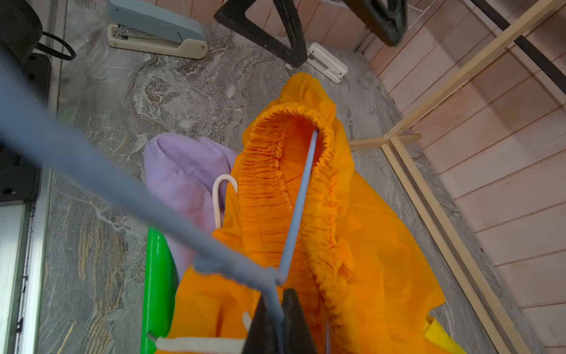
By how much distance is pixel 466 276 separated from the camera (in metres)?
0.463

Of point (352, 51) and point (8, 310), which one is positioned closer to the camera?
point (8, 310)

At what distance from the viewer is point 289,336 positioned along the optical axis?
72mm

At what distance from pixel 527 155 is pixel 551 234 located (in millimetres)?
143

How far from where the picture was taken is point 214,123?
0.397m

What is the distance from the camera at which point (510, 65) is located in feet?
1.662

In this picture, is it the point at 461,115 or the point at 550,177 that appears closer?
the point at 550,177

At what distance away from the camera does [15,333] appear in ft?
0.711

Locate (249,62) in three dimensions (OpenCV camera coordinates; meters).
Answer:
(-0.071, -0.222, 0.505)

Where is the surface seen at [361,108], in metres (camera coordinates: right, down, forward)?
(0.188, -0.156, 0.599)

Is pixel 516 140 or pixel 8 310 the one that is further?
pixel 516 140

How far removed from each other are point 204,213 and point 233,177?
0.039 m

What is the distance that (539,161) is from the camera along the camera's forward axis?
1.597 ft

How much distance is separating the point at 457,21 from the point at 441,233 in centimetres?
46.1

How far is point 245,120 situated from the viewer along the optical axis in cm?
42.8

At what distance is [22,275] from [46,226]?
44mm

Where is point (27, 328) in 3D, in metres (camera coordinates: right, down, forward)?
(-0.221, 0.122, 0.220)

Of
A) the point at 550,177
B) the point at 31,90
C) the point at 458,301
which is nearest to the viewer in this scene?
the point at 31,90

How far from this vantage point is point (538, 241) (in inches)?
19.74

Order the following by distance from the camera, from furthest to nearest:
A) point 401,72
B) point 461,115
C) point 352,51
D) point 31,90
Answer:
1. point 352,51
2. point 401,72
3. point 461,115
4. point 31,90

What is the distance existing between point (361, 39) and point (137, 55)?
0.635m

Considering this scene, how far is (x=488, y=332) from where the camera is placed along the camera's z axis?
0.433 metres

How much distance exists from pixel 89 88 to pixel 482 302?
69.5 cm
